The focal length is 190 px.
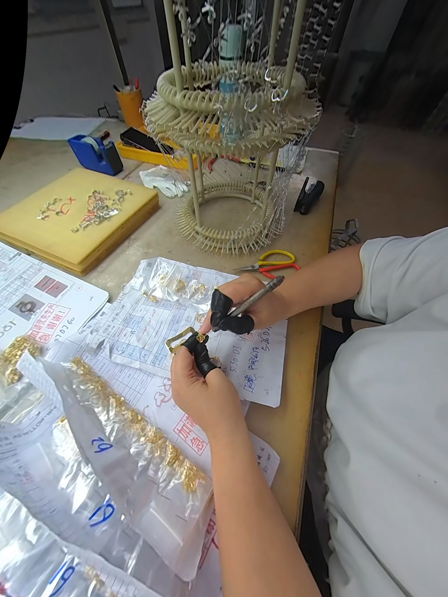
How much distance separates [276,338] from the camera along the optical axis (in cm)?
30.5

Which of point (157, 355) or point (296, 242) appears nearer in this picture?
point (157, 355)

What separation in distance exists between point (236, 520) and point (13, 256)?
56.3cm

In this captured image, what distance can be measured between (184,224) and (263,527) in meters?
0.463

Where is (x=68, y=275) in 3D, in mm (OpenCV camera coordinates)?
(-296, -43, 365)

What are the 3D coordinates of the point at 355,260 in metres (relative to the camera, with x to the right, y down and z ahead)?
(0.212, -0.061, 0.309)

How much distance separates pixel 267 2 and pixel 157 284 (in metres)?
0.450

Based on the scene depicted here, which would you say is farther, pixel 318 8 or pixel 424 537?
pixel 318 8

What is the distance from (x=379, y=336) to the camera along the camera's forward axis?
0.243 meters

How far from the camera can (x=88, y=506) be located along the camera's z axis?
0.190 meters

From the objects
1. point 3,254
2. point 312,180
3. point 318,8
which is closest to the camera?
point 318,8

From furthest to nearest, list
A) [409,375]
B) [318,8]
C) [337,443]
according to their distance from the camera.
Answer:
[318,8]
[337,443]
[409,375]

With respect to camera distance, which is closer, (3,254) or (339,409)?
(339,409)

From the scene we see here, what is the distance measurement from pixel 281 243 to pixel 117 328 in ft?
1.171

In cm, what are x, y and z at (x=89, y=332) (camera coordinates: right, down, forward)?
(-20.7, 5.3, 29.5)

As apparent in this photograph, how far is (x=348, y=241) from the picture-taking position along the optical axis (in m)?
1.027

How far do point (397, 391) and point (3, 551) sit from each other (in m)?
0.402

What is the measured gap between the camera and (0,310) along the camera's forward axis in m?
0.332

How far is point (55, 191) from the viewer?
452 mm

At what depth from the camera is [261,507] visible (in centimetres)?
16.6

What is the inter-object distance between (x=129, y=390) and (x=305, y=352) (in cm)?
26.3

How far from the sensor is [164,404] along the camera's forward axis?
258 millimetres

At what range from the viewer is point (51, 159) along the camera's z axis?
64.3cm
